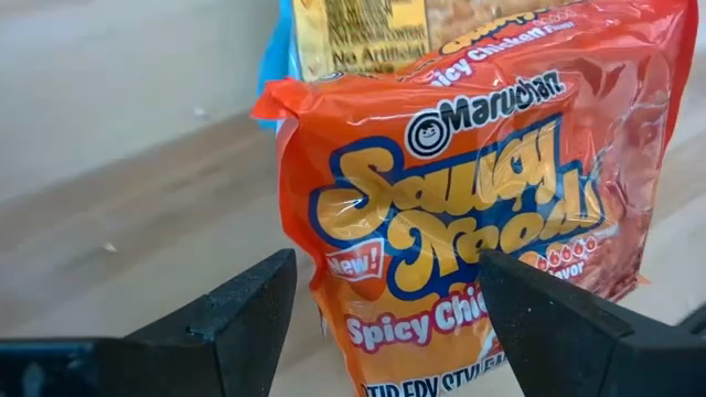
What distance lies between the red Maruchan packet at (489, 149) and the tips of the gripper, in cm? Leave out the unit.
4.4
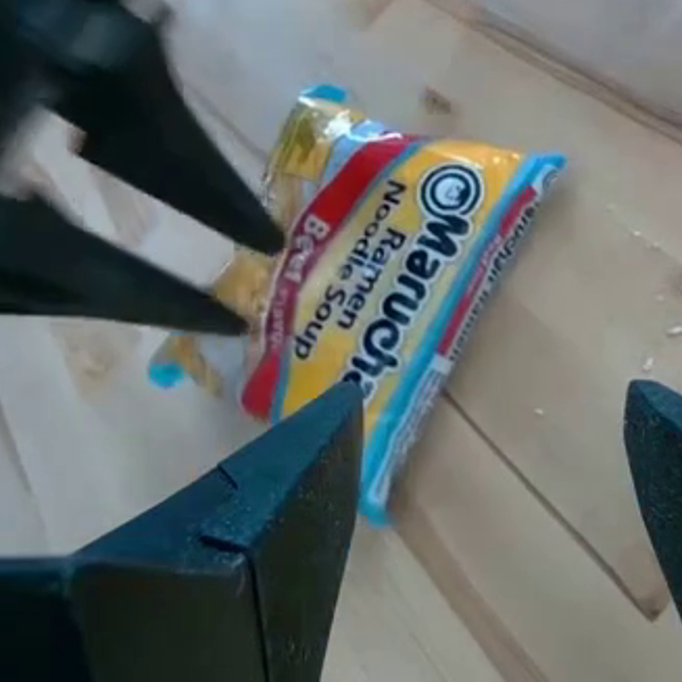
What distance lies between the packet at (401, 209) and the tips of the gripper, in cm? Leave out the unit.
13.7
